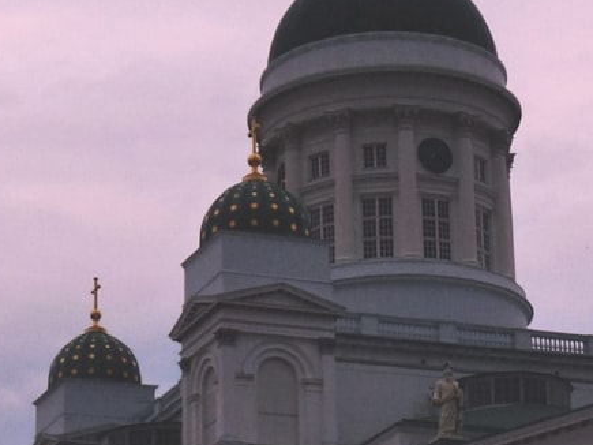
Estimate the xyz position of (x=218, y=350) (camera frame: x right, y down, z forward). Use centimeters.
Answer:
(-224, 368, 6296)

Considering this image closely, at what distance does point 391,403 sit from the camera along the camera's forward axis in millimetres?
65715

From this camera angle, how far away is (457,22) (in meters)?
76.3

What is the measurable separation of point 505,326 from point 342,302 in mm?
5368

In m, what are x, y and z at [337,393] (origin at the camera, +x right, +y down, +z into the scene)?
(1.21, 5.06, 64.32)

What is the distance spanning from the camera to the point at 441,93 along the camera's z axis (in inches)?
2929

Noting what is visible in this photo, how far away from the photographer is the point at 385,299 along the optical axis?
233ft

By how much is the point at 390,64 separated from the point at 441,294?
8240 millimetres

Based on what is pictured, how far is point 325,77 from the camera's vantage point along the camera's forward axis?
74.5 m

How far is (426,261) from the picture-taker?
72049 millimetres

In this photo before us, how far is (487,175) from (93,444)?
54.3 feet

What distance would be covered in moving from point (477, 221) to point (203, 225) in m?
12.1

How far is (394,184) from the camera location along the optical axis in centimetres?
7310

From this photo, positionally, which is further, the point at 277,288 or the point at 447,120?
the point at 447,120

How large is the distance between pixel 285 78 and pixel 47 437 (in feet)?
50.4

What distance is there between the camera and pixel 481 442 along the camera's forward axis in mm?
54741

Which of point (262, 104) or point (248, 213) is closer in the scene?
point (248, 213)

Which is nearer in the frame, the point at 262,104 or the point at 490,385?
the point at 490,385

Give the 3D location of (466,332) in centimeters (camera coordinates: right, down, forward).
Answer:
(534, 344, 6812)

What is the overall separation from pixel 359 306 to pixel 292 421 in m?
8.89

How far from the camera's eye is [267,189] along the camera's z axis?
216ft
